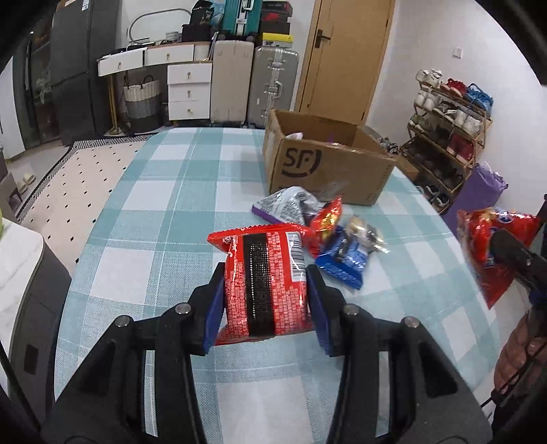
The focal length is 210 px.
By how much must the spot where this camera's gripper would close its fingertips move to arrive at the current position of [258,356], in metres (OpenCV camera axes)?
(-0.008, 0.100, 0.037)

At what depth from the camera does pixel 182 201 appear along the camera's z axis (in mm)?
309

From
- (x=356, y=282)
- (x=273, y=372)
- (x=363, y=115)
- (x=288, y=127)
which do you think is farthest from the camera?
(x=363, y=115)

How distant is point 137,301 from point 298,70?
236.8 centimetres

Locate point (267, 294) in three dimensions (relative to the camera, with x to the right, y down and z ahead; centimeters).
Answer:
(0.0, 4.0, 10.1)

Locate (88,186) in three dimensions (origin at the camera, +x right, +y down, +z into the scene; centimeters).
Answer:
(-110.9, -17.4, 94.4)

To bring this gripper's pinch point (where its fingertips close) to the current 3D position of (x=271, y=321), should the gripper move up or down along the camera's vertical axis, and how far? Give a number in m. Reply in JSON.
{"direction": "down", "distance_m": 0.019}

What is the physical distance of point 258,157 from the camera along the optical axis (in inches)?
17.59

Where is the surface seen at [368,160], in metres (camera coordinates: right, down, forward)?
(0.160, -0.087, 0.297)

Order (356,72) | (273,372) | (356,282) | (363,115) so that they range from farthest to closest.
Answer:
(363,115) → (356,72) → (356,282) → (273,372)

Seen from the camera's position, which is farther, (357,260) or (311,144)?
(311,144)

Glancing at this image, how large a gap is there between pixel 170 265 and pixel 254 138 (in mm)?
401

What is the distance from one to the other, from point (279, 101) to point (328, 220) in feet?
5.35

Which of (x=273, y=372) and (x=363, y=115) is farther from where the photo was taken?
(x=363, y=115)

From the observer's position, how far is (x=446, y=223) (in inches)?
45.56

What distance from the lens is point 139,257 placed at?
22.4 centimetres

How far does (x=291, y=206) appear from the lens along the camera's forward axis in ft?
0.89

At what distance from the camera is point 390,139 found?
79.89 inches

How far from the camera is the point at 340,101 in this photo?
7.013 ft

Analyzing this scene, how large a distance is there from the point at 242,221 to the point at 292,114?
25.1cm

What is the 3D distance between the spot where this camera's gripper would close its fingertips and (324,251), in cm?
14.2

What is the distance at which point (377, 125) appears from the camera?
7.283ft

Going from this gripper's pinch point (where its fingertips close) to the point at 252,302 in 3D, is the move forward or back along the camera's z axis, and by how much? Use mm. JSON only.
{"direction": "back", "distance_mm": 31}

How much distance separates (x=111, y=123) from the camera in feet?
4.89

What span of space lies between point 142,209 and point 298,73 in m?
2.24

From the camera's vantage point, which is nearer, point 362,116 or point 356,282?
point 356,282

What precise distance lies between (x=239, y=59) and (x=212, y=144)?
1310 millimetres
